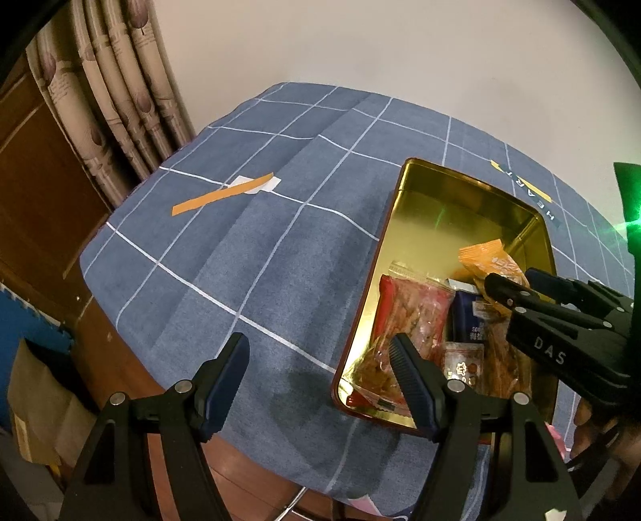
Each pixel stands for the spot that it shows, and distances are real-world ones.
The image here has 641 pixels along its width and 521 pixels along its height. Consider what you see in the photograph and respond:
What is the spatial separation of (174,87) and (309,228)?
35.69 inches

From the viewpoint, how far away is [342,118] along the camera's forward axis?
0.347m

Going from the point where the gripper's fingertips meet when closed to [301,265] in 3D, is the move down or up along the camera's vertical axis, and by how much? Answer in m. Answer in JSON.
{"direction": "up", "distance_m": 0.041}

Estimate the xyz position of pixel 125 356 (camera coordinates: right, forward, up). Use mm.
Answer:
(-792, 736, -345)

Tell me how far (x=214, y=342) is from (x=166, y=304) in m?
0.070

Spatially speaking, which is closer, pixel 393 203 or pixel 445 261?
pixel 393 203

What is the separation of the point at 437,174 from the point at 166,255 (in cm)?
30.3

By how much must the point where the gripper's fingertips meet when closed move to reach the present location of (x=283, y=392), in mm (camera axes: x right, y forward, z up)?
(-26, 34, -53)

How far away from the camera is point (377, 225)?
0.235 m

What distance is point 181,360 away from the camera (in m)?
0.177

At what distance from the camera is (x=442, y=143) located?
12.72 inches

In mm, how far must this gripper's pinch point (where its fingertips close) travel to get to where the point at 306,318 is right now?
59

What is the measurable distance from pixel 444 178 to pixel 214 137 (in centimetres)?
36.1

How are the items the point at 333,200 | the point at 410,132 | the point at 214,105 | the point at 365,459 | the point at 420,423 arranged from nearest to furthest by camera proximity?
the point at 420,423 < the point at 365,459 < the point at 333,200 < the point at 410,132 < the point at 214,105

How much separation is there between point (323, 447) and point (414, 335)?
10.3 centimetres

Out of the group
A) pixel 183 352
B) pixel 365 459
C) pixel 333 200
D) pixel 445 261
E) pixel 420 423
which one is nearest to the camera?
pixel 420 423

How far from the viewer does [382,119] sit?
356 mm

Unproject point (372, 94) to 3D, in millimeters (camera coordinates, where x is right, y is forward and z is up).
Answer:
(112, 411, 374)

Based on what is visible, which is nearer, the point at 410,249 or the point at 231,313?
the point at 231,313

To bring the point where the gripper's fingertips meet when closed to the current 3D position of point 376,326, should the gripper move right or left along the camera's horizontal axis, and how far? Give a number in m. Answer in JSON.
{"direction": "right", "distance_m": 0.038}

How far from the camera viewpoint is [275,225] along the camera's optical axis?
230 mm

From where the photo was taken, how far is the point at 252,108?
39.6cm

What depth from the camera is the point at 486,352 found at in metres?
0.152

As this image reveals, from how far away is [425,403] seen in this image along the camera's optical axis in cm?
6.8

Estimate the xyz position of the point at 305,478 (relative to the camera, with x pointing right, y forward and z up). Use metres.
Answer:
(-0.010, 0.133, -0.150)

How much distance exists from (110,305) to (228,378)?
23.7 cm

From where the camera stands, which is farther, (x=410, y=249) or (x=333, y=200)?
(x=333, y=200)
